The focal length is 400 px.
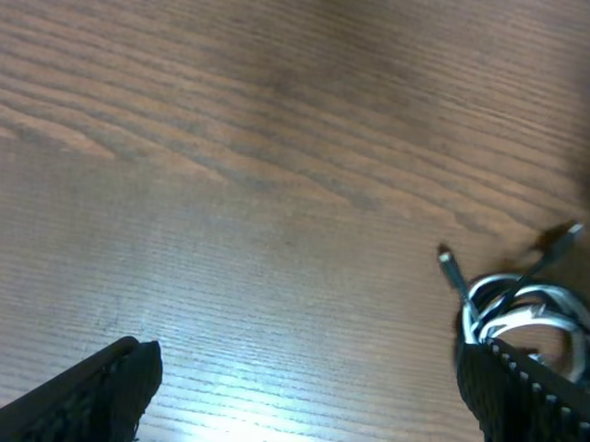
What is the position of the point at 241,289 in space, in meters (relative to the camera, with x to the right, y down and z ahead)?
(-0.037, 0.047, 0.277)

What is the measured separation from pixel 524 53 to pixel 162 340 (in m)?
0.337

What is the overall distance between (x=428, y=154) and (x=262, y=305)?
16.2cm

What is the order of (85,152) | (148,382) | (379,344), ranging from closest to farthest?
(148,382), (85,152), (379,344)

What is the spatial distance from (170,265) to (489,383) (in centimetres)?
22.2

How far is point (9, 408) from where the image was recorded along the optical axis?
0.213 ft

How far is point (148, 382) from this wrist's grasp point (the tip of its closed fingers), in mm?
42

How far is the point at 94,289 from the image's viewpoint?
267 mm

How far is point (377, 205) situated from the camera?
0.938 ft

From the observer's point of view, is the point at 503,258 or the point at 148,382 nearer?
the point at 148,382

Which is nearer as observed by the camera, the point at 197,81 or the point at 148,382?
the point at 148,382

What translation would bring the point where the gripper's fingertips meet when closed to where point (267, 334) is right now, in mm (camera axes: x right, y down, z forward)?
(-22, 46, 185)

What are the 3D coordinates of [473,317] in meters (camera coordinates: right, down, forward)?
(0.133, 0.072, 0.290)

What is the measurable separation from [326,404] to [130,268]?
167 mm

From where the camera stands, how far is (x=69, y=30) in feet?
0.855

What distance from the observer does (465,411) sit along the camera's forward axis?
298mm

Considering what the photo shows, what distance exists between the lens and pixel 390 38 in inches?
11.16

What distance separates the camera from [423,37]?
28.6cm

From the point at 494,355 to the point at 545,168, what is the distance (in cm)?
26.8

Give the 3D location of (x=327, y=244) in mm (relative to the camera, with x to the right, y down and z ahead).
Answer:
(23, 17, 283)

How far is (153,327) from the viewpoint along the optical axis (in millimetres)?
272

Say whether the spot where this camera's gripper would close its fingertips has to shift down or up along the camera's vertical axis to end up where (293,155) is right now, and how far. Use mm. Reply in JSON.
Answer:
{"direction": "up", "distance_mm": 79}

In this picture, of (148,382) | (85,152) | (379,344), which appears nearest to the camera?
(148,382)

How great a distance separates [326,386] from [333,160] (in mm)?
162

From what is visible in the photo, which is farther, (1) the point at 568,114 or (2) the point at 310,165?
(1) the point at 568,114

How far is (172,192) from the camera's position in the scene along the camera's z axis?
0.270 meters

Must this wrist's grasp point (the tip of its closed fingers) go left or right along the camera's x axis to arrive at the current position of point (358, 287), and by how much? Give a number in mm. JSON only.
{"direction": "right", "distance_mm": 42}
